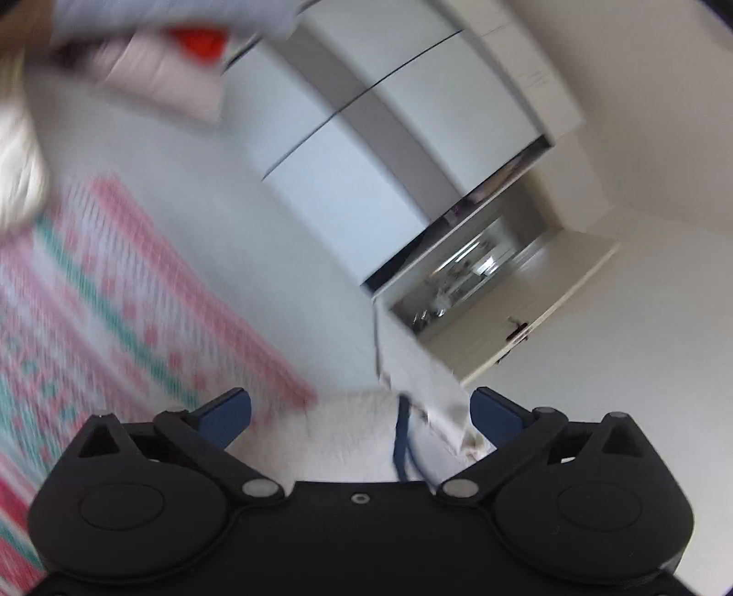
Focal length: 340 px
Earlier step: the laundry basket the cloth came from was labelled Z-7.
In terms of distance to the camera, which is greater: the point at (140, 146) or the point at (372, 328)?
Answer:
point at (372, 328)
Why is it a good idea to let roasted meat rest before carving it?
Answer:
Resting helps the meat hold on to its juices when it is cut.
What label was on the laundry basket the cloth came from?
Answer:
The laundry basket was labelled Z-7.
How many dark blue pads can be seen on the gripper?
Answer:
Two pads
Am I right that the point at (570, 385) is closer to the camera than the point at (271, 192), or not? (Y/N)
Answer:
N
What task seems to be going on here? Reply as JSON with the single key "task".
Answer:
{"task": "handling a pale cloth on a bed"}
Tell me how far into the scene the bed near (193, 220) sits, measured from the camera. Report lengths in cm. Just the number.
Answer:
45.3
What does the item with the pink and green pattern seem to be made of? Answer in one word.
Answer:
Fabric
